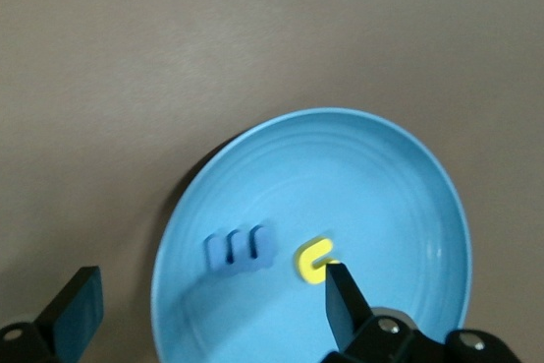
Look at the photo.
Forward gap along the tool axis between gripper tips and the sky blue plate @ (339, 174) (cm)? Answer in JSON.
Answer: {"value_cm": 7.3}
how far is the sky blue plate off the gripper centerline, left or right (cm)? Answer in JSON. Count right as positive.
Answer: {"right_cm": 7.3}
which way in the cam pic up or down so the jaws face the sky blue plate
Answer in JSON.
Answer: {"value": "up"}
